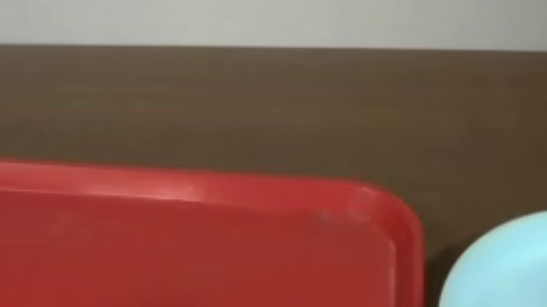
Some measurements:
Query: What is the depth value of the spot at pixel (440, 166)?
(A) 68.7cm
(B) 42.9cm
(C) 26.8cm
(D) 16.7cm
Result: (B) 42.9cm
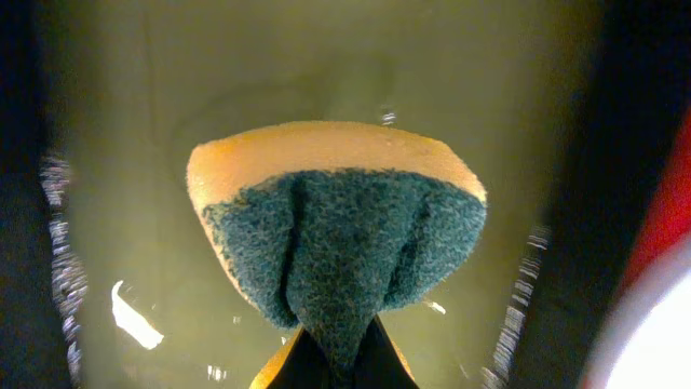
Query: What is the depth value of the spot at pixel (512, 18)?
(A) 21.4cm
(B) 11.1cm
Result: (B) 11.1cm
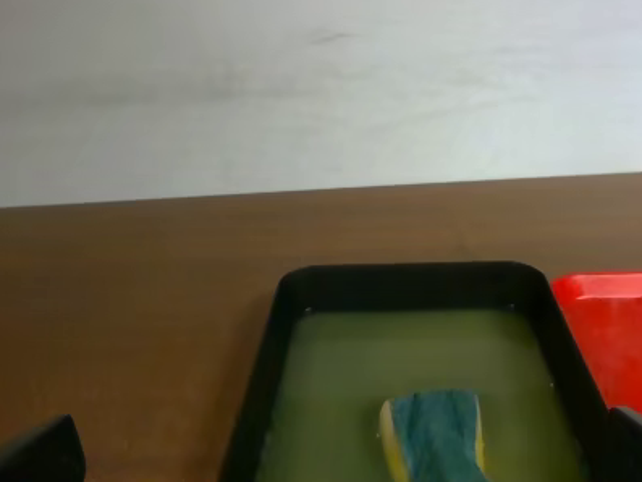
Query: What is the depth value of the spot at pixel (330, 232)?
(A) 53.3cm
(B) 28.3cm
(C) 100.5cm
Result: (A) 53.3cm
